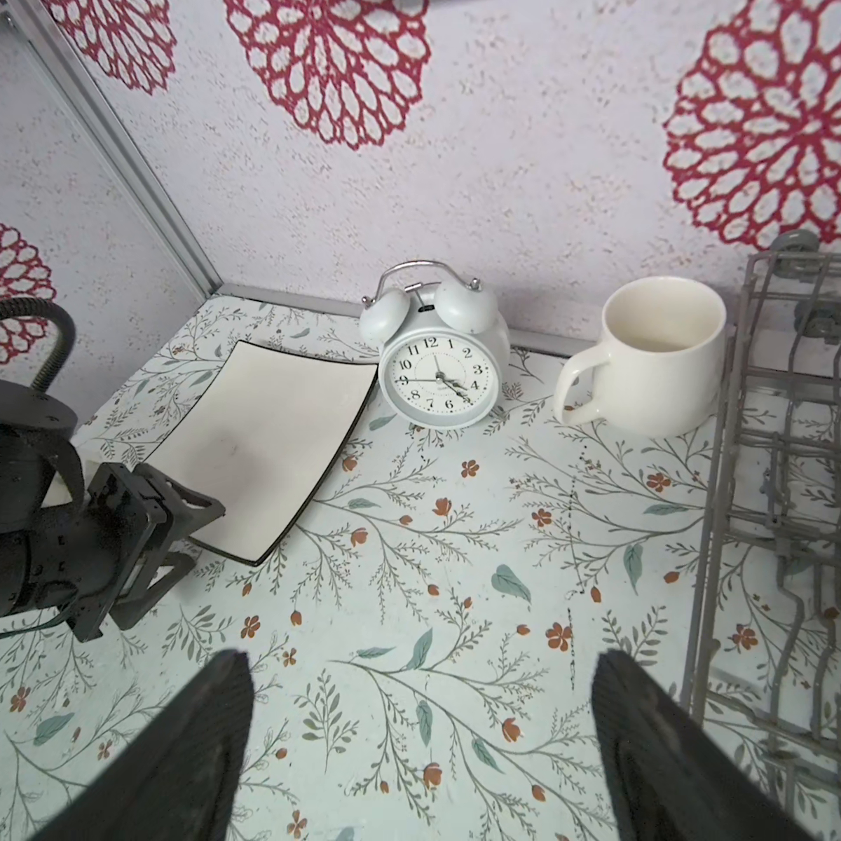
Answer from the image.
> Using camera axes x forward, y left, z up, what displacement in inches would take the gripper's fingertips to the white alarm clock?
(10.2, -0.4, 4.2)
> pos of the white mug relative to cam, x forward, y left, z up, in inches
(12.5, -6.2, 1.4)
